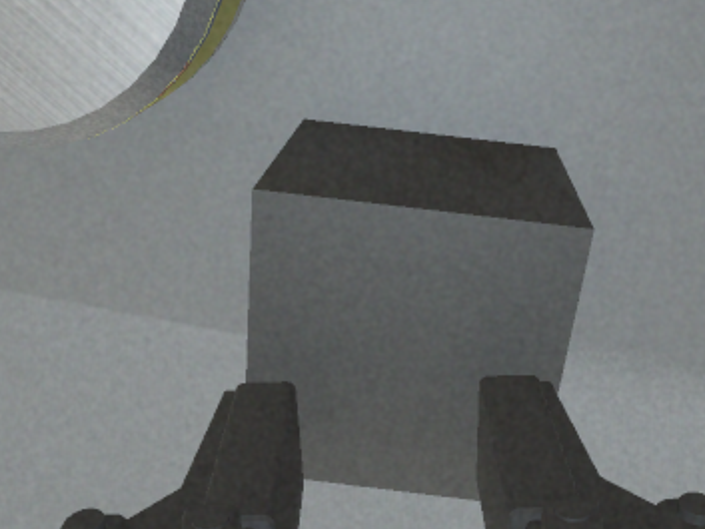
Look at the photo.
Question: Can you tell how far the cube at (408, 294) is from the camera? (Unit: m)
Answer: 0.141m

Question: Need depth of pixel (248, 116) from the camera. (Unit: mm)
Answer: 188mm

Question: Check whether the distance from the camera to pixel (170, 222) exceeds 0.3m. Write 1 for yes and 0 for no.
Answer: 0

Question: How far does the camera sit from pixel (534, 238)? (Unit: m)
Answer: 0.135m

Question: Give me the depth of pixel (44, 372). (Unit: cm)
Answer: 21.6cm

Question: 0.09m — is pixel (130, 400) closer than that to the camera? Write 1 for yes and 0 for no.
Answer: 0

